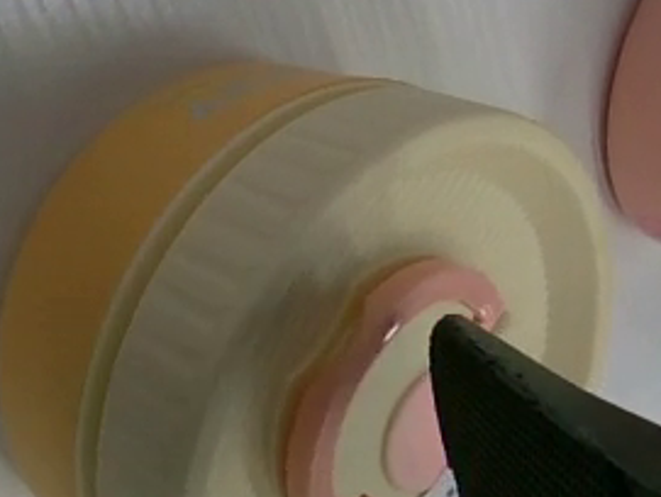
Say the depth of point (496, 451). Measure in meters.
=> 0.122 m
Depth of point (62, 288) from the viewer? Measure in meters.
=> 0.161 m
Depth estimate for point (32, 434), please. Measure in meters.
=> 0.171 m
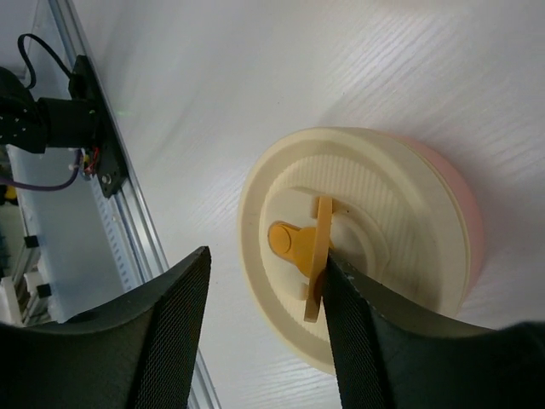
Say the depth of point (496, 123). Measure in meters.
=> 0.155 m
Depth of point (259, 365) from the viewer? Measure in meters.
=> 0.293 m
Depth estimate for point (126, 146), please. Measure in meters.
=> 0.419 m
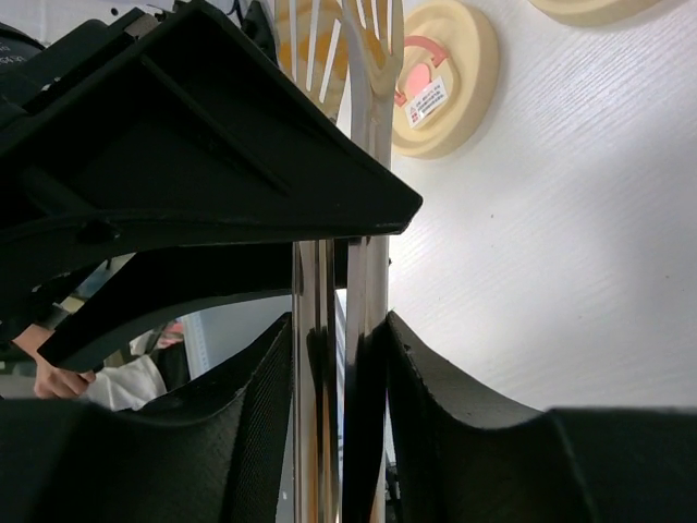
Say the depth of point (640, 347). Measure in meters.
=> 0.225 m
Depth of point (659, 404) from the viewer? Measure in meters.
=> 0.219 m
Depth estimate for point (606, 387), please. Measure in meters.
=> 0.240 m
